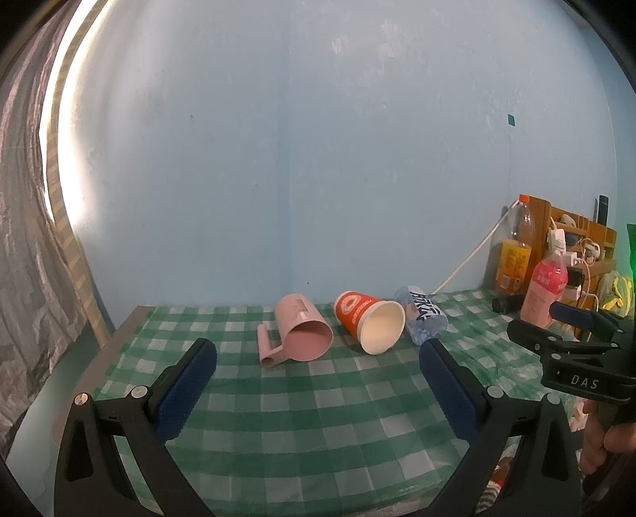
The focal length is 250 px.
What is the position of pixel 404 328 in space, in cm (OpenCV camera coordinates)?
(16.3, 11.5, 41.7)

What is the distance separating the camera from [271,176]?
0.40 meters

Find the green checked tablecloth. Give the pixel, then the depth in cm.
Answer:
(318,406), 26.2 cm

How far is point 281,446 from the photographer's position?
205 mm

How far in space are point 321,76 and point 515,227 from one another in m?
0.59

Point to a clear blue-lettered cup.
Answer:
(423, 318)

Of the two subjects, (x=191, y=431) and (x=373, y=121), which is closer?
(x=191, y=431)

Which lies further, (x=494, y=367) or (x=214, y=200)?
(x=214, y=200)

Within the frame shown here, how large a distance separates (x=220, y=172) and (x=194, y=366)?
386 mm

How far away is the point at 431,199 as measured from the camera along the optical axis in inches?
17.95

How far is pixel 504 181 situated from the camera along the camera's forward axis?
459mm

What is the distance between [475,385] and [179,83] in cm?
55.3

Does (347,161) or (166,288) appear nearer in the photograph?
(347,161)

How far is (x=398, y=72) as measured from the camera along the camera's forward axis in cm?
35.3

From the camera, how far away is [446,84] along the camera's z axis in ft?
1.20

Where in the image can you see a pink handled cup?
(300, 332)

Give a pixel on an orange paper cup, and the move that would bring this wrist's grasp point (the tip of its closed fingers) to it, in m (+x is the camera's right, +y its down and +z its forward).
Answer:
[370, 324], offset (0.082, 0.055, 0.227)

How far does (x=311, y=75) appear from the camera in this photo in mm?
344

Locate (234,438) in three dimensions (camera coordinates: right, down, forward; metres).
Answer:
(-0.089, 0.189, 0.206)

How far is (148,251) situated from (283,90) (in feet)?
1.33

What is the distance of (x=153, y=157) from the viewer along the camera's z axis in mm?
352
